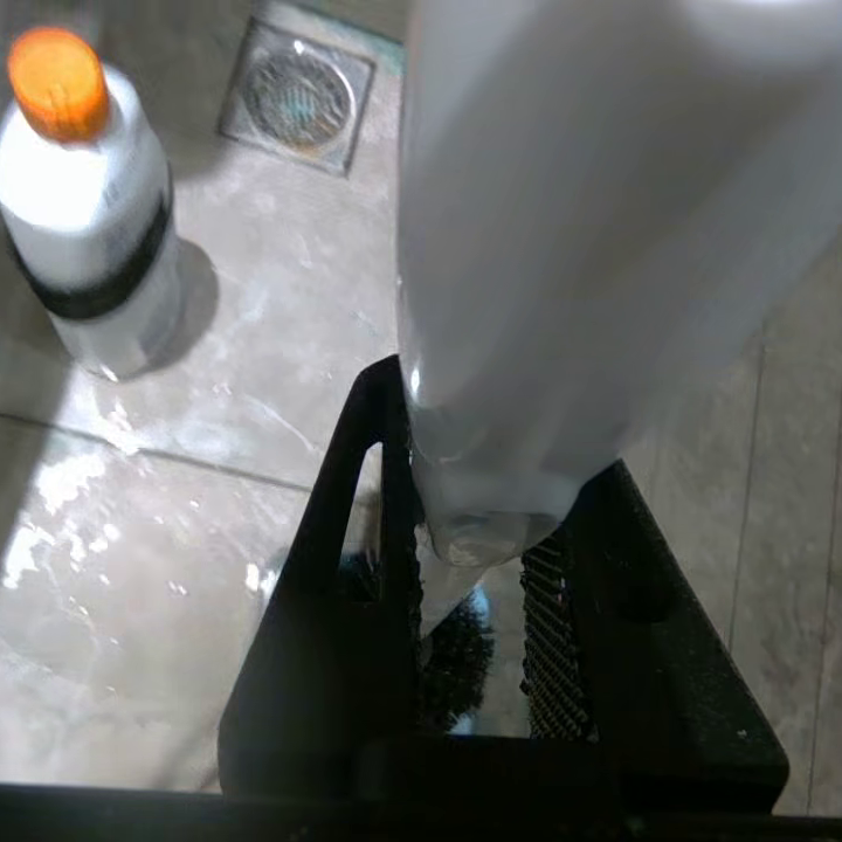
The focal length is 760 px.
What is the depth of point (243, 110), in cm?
55.2
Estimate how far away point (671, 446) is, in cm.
55.7
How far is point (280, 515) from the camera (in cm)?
50.4
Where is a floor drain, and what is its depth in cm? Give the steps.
Position in the image: (297, 95)
Edge pixels: (234, 77), (360, 117)
Size in pixels = sqrt((360 - 234)^2 + (117 - 77)^2) = 132 px
Real size ≈ 9.6 cm
Distance from the camera = focal length * real size / size in pixels = 760 * 9.6 / 132 = 55.3 cm
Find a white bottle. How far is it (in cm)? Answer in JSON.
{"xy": [78, 171], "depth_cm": 28.0}
